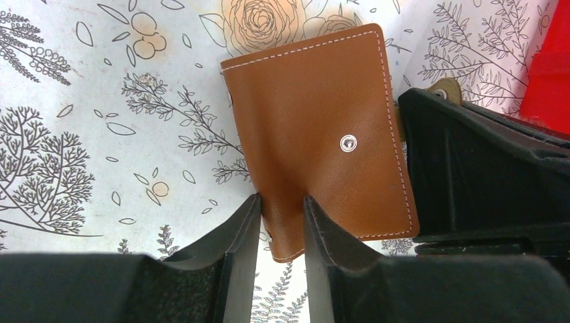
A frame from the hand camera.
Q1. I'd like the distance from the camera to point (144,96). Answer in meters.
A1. About 0.125 m from the camera.

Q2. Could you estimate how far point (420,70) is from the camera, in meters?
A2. 0.167 m, roughly.

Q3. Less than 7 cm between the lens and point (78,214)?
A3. no

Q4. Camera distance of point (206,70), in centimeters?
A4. Around 13.0 cm.

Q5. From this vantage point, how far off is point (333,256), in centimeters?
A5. Roughly 7.3 cm.

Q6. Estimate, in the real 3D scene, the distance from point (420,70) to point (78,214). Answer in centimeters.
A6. Around 19.2 cm, point to point.

